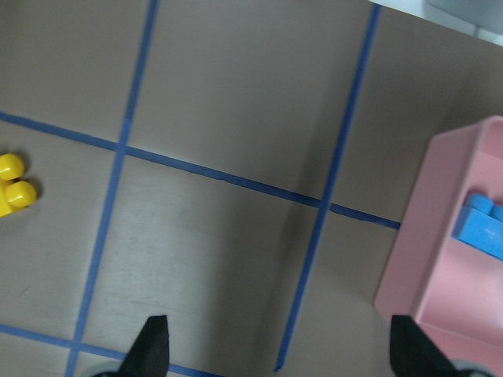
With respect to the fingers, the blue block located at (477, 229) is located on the right.
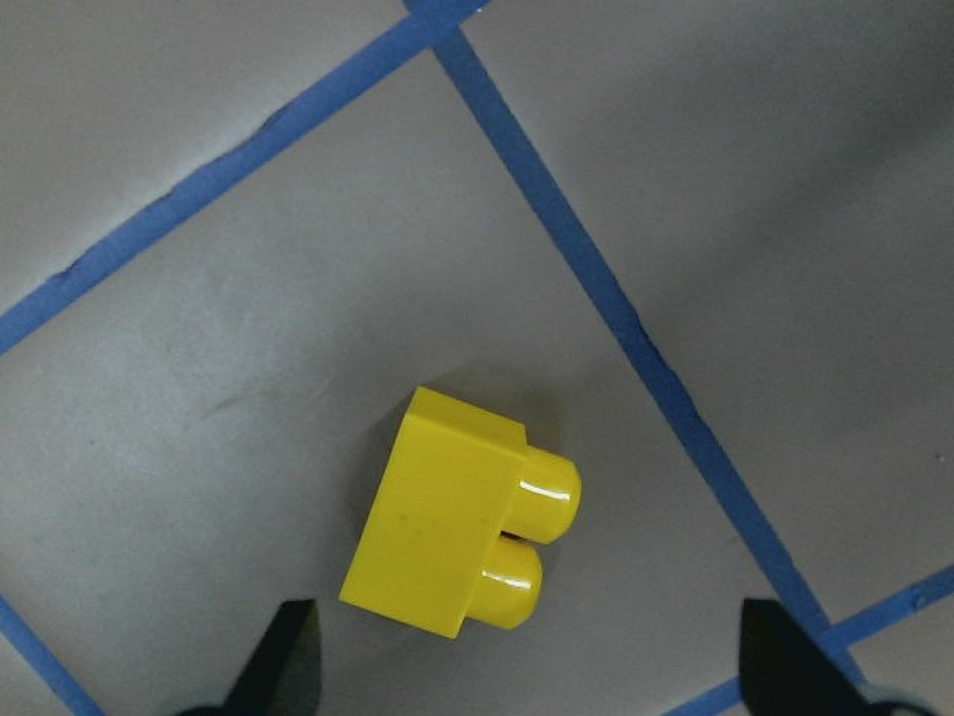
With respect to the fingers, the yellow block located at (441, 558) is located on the left.
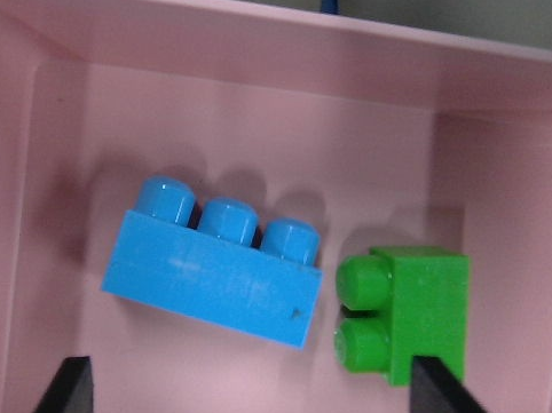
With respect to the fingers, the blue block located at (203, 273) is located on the left.
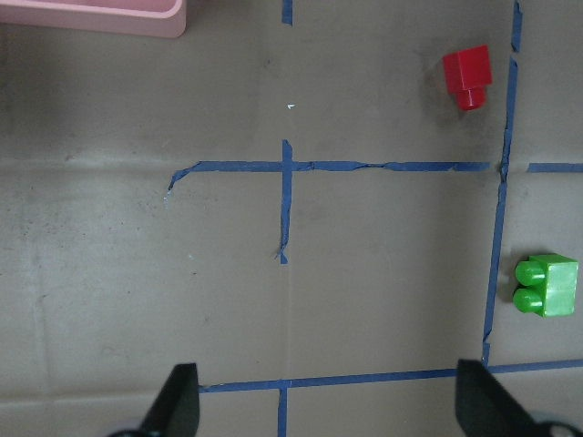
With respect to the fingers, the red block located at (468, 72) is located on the right.
